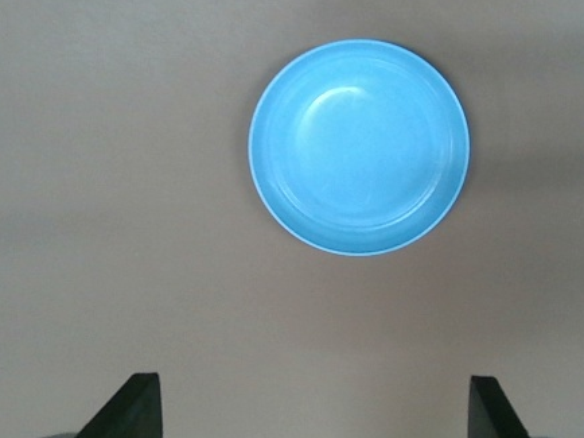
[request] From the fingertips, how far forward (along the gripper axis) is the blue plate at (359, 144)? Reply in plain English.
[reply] Only counting the approach direction, the blue plate at (359, 144) is forward of the fingertip plane by 13.3 inches.
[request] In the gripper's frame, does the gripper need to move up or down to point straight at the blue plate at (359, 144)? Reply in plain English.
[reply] In the gripper frame, the vertical direction toward the blue plate at (359, 144) is up.
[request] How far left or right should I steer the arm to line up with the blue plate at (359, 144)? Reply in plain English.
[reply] Measured sideways from the fingers, the position of the blue plate at (359, 144) is 0.8 inches to the right.
